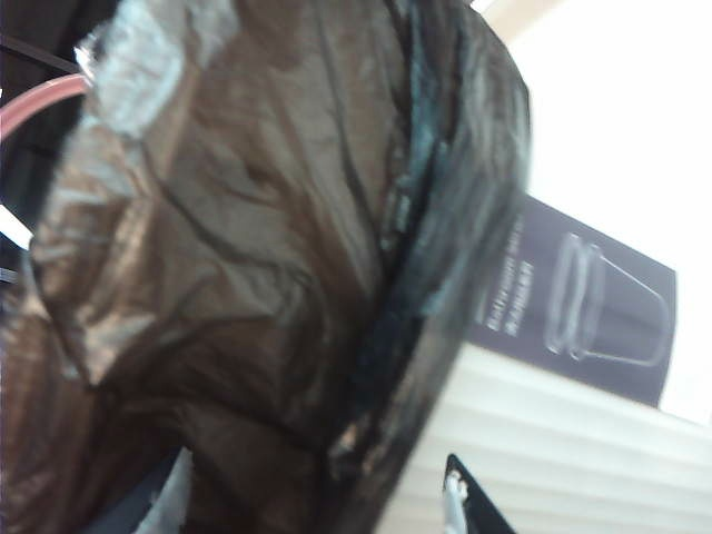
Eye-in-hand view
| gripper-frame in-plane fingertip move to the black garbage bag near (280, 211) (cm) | 0.6 to the left / 4.3 up |
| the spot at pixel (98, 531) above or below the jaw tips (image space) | below |
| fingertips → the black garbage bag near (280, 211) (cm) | 4.7 |
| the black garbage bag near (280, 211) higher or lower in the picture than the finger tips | higher |
